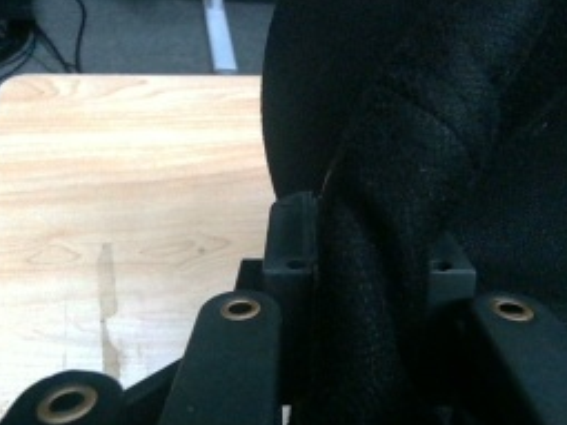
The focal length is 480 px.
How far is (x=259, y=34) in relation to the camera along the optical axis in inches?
63.75

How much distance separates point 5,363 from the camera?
269 mm

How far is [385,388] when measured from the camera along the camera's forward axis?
0.072 m

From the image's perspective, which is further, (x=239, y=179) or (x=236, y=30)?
(x=236, y=30)

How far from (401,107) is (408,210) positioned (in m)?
0.016

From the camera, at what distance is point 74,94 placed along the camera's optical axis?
1.357ft

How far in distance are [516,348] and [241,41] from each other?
1.625 m

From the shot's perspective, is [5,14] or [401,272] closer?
[401,272]

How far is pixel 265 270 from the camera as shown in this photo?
8.2 centimetres

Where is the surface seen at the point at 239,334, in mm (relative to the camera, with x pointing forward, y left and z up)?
(69, 6, -17)

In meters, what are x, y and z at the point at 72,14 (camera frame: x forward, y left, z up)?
(1.512, 0.647, 0.609)

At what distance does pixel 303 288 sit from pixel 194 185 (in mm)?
301

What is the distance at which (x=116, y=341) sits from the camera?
28.7 centimetres

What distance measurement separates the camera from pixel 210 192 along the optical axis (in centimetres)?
37.0

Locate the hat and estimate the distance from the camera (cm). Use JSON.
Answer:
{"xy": [376, 319], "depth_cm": 7.4}

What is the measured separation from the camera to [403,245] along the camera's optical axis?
2.92 inches

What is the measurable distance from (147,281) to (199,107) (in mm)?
178

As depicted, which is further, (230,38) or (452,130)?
(230,38)
